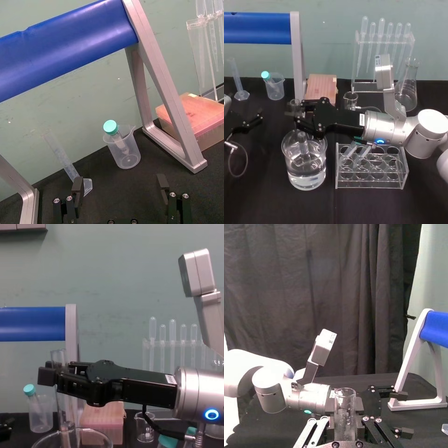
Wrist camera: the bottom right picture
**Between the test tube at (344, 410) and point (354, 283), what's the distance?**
approximately 97.6 cm

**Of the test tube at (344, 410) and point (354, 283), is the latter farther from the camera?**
yes

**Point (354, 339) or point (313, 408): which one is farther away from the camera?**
point (354, 339)

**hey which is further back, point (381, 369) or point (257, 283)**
point (257, 283)

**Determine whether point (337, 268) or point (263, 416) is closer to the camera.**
point (263, 416)

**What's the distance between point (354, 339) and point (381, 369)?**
approximately 27.2 cm

